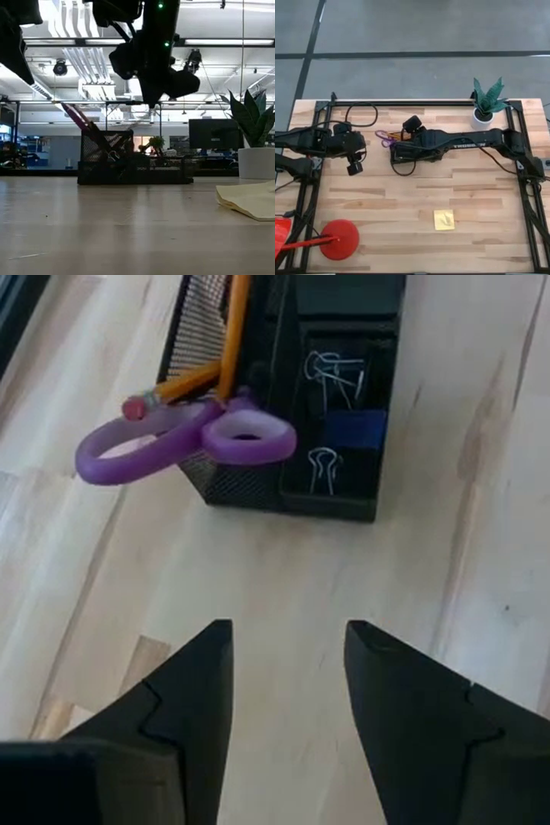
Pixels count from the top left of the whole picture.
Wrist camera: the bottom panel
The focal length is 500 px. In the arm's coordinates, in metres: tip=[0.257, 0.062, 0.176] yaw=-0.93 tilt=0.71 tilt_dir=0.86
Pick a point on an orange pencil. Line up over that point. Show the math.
Orange pencil: at (232, 330)
Going straight down, the gripper lands at: (327, 693)
Offset right in the image ≈ -0.033 m
Offset up in the image ≈ 0.173 m
Image right, in the arm's axes = (cos(yaw), sin(yaw)) = (cos(-0.93), sin(-0.93)) = (0.598, -0.802)
Image up, in the arm's axes = (-sin(yaw), cos(yaw)) = (0.802, 0.598)
Move = offset right * image right + offset up * image up = -0.033 * (0.598, -0.802) + 0.173 * (0.802, 0.598) = (0.119, 0.130) m
New position = tip + move = (0.257, 0.062) + (0.119, 0.130) = (0.376, 0.192) m
Length of the move = sqrt(0.119^2 + 0.130^2) = 0.176 m
Lined up before the move (within 0.02 m)? 0.176 >= 0.02, so no
